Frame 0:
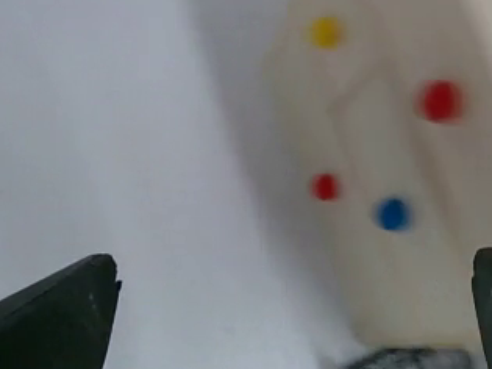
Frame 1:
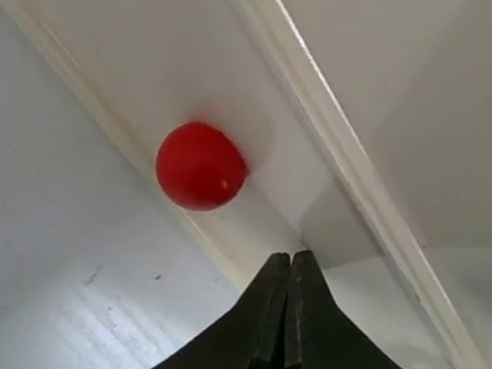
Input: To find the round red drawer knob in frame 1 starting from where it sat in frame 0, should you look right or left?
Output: left
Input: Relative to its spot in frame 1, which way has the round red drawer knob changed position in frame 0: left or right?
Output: right
